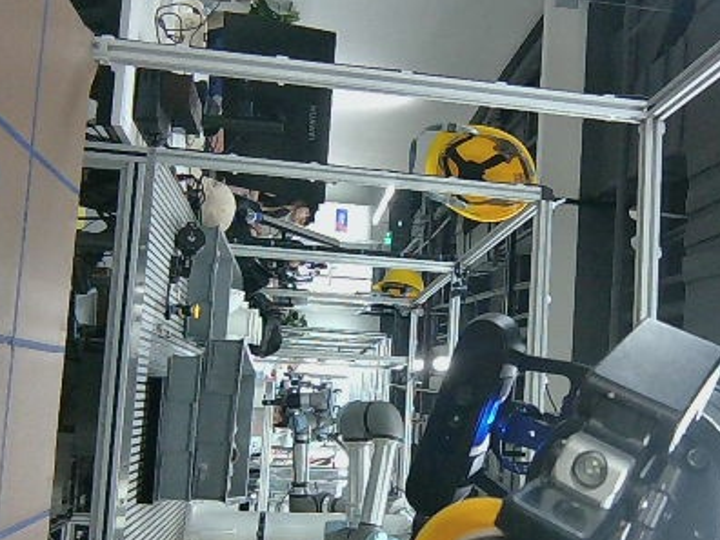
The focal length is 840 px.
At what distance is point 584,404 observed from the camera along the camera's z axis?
0.232 meters

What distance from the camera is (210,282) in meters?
2.318

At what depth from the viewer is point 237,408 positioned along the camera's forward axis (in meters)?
2.141

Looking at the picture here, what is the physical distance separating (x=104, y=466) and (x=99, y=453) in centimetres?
2.8

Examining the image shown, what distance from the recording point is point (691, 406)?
22.6 cm

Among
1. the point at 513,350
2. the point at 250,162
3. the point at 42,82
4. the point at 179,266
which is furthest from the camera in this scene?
the point at 179,266

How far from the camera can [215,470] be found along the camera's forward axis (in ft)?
6.844

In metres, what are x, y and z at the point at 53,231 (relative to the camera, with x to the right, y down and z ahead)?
(-0.422, -0.051, 1.223)

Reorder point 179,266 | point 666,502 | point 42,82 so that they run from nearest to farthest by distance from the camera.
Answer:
point 666,502, point 42,82, point 179,266

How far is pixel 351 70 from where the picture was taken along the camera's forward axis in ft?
4.410

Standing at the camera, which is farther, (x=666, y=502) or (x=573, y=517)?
(x=666, y=502)

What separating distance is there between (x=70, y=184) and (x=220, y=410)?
0.957 m

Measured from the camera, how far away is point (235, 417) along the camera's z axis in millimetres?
2125

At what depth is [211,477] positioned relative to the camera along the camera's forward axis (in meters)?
2.081

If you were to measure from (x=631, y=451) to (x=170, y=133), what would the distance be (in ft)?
6.438

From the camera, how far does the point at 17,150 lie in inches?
41.54

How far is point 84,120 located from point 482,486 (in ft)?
3.743

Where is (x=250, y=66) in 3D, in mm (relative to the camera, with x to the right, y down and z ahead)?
(-164, -306, 1325)

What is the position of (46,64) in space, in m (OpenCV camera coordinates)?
(-0.399, -0.261, 1.148)

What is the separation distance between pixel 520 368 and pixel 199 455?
186.3 centimetres

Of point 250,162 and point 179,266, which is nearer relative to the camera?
point 250,162

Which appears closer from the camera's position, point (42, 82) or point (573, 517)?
point (573, 517)
